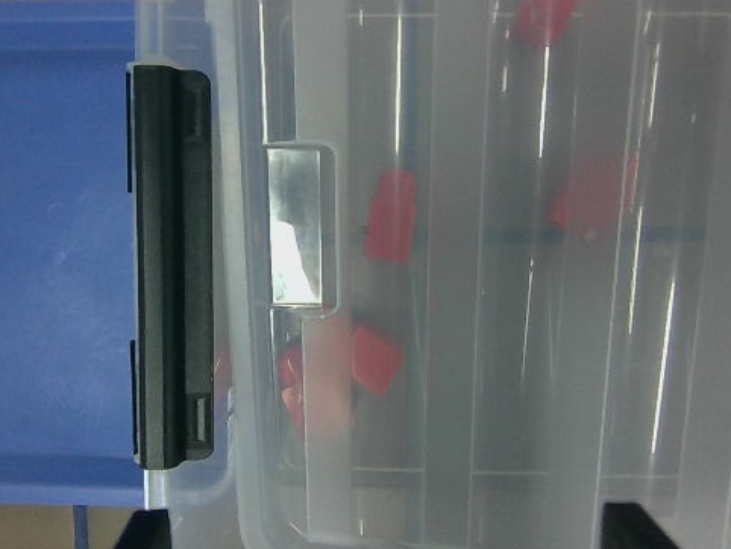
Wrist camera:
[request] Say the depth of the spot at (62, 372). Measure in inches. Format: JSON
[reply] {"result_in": 19.7}
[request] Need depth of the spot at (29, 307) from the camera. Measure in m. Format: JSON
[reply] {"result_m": 0.494}
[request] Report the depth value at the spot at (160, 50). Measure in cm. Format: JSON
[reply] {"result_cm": 30.1}
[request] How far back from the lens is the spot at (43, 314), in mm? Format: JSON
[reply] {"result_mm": 495}
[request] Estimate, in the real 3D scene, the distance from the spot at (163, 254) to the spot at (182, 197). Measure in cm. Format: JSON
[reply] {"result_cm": 2.7}
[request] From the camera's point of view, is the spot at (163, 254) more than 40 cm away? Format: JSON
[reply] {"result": false}
